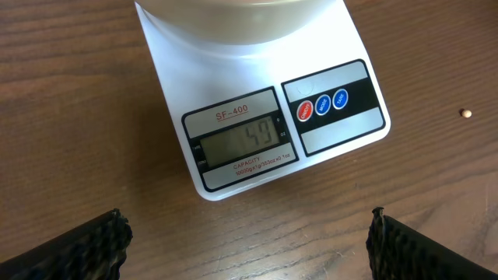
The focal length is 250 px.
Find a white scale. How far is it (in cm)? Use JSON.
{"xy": [275, 101], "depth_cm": 17.5}
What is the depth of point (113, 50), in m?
0.193
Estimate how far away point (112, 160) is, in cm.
17.8
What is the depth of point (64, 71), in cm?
18.7
